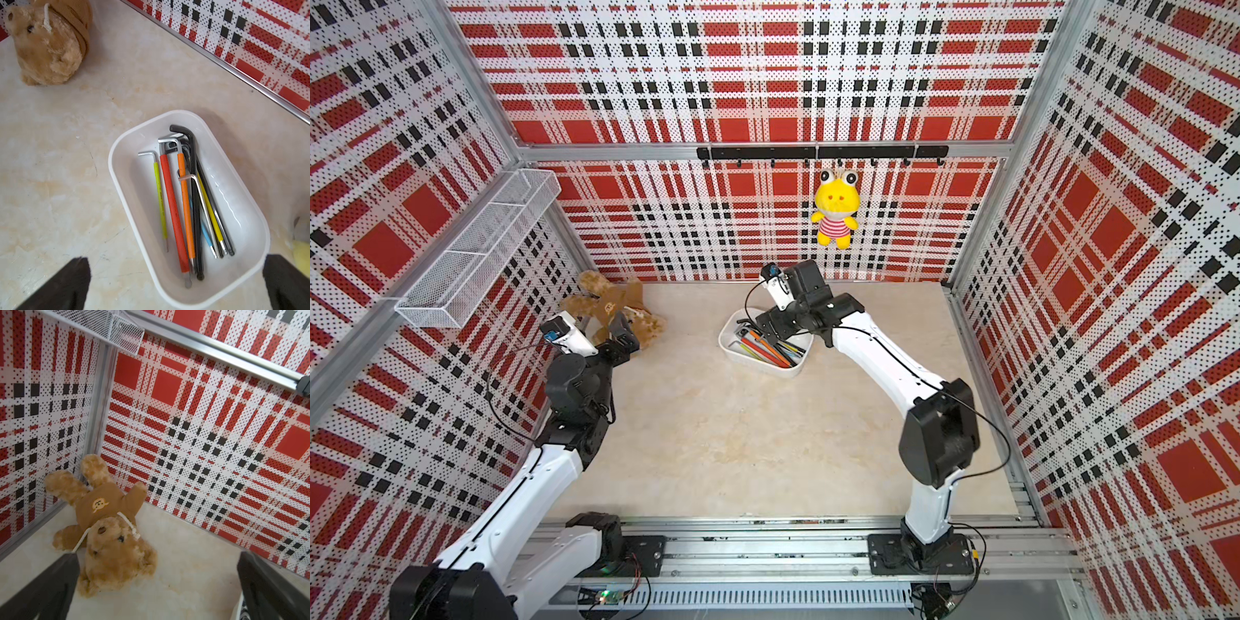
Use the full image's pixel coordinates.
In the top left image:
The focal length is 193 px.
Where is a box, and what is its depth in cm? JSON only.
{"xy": [240, 202], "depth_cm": 31.5}
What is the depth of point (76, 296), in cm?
8.9
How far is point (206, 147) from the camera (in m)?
0.34
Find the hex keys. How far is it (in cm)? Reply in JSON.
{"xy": [187, 209], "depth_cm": 31.6}
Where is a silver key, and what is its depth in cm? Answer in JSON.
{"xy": [204, 205], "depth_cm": 32.2}
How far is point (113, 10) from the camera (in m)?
0.52
